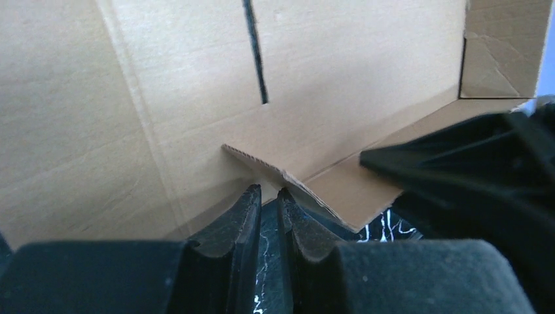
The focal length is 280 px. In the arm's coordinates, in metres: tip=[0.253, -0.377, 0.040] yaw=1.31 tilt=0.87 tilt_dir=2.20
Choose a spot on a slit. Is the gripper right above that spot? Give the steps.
Slit: pixel (249, 12)
Where the gripper would land: (246, 183)
Offset right in the picture ≈ 0.001 m
Offset up in the picture ≈ 0.091 m
Picture right, in the arm's axes = (cos(yaw), sin(yaw)) = (cos(1.31), sin(1.31)) = (0.258, 0.966)
Picture up, in the arm's axes = (-sin(yaw), cos(yaw)) = (-0.966, 0.258)
Move = offset right * picture right + offset up * picture up = 0.001 * (0.258, 0.966) + 0.091 * (-0.966, 0.258) = (-0.088, 0.024) m
Target = tip + move = (0.253, -0.377) + (-0.088, 0.024) = (0.165, -0.353) m
Length of the move = sqrt((-0.088)^2 + 0.024^2) = 0.091 m
Lined up (within 0.02 m)? 0.091 >= 0.02, so no
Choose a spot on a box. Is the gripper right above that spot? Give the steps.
Box: pixel (131, 86)
Where the gripper would land: (246, 183)
Offset right in the picture ≈ -0.057 m
Offset up in the picture ≈ 0.054 m
Picture right, in the arm's axes = (cos(yaw), sin(yaw)) = (cos(1.31), sin(1.31)) = (0.258, 0.966)
Picture up, in the arm's axes = (-sin(yaw), cos(yaw)) = (-0.966, 0.258)
Move = offset right * picture right + offset up * picture up = -0.057 * (0.258, 0.966) + 0.054 * (-0.966, 0.258) = (-0.067, -0.041) m
Target = tip + move = (0.253, -0.377) + (-0.067, -0.041) = (0.186, -0.418) m
Length of the move = sqrt((-0.067)^2 + (-0.041)^2) = 0.079 m
Lined up (within 0.02 m)? 0.079 >= 0.02, so no
